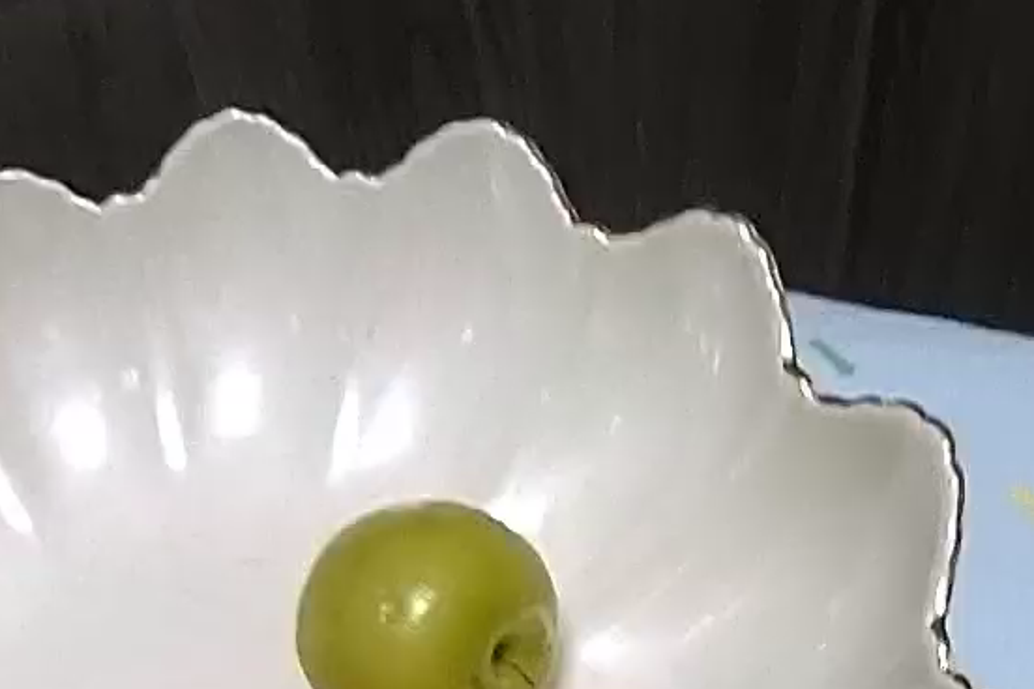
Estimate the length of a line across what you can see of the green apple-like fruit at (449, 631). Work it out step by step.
True size ≈ 4.9 cm
Edge pixels: (297, 610), (562, 648)
Size in the image = √((562 − 297)² + (648 − 610)²) = 268 px
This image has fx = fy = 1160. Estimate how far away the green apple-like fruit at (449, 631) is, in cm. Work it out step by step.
Distance = focal length × true size ÷ size in the image = 1160 × 4.9 ÷ 268 = 21.2 cm
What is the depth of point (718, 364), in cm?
22.5
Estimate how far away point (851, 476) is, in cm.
20.0
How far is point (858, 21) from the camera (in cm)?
54.5
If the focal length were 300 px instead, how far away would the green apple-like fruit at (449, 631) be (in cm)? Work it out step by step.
Distance = focal length × true size ÷ size in the image = 300 × 4.9 ÷ 268 = 5.5 cm
